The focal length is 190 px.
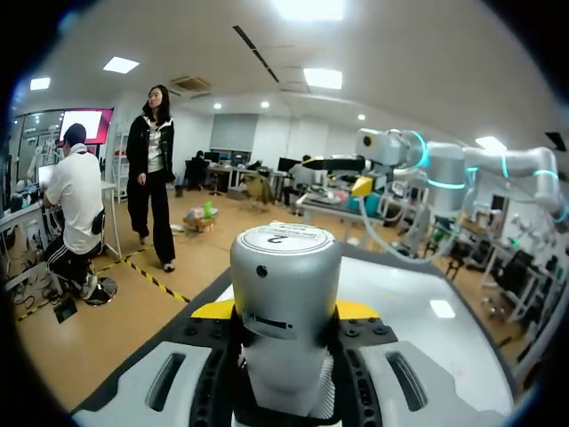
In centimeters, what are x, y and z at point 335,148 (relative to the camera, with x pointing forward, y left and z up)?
(469.7, -124.8, 193.4)

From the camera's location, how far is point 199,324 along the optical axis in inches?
2.84

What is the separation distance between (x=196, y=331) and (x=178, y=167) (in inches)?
224.13

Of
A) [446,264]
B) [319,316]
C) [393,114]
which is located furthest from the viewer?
[393,114]

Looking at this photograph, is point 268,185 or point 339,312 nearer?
point 339,312

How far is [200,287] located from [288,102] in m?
4.135

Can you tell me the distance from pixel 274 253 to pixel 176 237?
2430 millimetres

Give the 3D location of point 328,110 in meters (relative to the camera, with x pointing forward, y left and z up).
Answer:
(3.858, -0.932, 2.591)

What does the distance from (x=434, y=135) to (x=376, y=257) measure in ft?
15.375

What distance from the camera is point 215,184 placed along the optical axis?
4966mm

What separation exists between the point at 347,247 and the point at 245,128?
544.1cm

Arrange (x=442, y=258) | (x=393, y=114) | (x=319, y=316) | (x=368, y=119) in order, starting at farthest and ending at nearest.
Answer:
(x=368, y=119)
(x=393, y=114)
(x=442, y=258)
(x=319, y=316)

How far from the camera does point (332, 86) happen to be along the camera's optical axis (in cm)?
262.0

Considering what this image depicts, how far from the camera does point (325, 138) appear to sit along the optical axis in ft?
15.364

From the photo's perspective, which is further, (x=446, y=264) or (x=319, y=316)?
(x=446, y=264)

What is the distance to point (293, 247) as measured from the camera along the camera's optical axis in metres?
0.073

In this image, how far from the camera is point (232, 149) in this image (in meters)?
5.233

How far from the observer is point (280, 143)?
4974 mm

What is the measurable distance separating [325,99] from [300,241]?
159.02 inches

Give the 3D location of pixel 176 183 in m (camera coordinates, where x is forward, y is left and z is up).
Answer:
(4.655, 3.234, 1.048)

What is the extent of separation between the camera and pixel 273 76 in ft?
8.463

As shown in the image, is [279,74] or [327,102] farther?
[327,102]

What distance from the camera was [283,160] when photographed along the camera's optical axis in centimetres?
453.1
